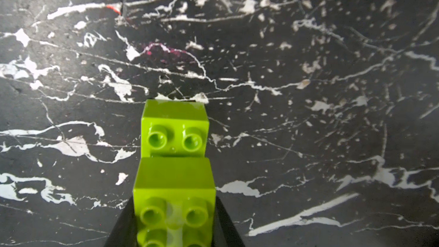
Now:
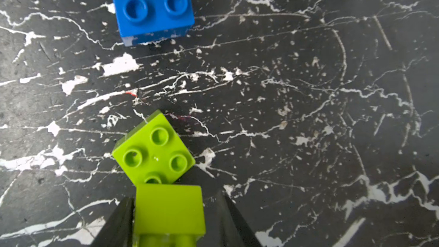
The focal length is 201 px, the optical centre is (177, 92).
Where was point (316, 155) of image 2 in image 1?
[332, 125]
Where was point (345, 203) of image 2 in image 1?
[344, 177]
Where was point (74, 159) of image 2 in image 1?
[48, 75]
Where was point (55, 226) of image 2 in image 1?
[37, 135]
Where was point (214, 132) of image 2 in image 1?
[213, 76]
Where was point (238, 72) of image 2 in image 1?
[264, 3]
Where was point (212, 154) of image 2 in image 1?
[205, 100]
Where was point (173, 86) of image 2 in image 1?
[169, 7]
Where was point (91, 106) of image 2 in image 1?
[64, 18]
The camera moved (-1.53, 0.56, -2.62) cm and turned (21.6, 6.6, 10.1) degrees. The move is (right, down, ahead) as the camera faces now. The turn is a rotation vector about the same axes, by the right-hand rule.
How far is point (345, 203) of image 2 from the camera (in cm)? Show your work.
Match in image 1: (344, 177)
Lens distortion: small, but non-square pixels can throw off triangulation
Estimated depth ≈ 14.7 cm
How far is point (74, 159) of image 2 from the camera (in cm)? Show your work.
Match in image 1: (48, 75)
Lens distortion: small, but non-square pixels can throw off triangulation
Estimated depth ≈ 11.5 cm
